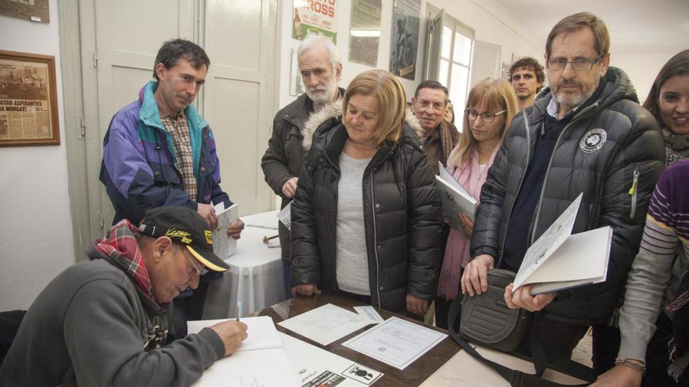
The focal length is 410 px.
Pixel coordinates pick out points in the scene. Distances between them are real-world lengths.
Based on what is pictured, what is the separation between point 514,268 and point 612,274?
29 centimetres

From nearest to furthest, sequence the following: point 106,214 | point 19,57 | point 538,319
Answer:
point 538,319
point 19,57
point 106,214

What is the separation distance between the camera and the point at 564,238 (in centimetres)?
79

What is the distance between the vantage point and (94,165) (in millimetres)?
2229

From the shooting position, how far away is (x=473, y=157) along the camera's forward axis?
1.81 meters

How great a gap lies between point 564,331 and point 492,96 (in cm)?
95

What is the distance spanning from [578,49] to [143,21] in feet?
7.40

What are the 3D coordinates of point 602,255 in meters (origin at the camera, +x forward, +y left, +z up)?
(0.77, -0.48, -0.12)

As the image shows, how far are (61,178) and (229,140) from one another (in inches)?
45.7

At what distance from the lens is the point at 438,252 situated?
5.01 ft

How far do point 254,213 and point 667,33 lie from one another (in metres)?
9.81

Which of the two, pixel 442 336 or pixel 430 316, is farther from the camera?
pixel 430 316

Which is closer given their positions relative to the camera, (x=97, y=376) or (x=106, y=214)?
(x=97, y=376)

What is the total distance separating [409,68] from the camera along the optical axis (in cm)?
509

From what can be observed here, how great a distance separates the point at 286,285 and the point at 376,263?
73 centimetres

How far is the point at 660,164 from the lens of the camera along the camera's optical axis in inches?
41.6

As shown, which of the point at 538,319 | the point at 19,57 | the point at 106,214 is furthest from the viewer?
the point at 106,214

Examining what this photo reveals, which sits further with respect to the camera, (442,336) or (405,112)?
(405,112)

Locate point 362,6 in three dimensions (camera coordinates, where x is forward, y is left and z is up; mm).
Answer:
(4078, -174, 1858)

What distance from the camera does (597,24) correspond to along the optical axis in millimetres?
1190

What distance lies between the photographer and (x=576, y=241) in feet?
2.95

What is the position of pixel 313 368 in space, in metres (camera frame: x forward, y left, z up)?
(1.00, 0.08, -0.43)

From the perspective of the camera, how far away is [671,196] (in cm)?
87
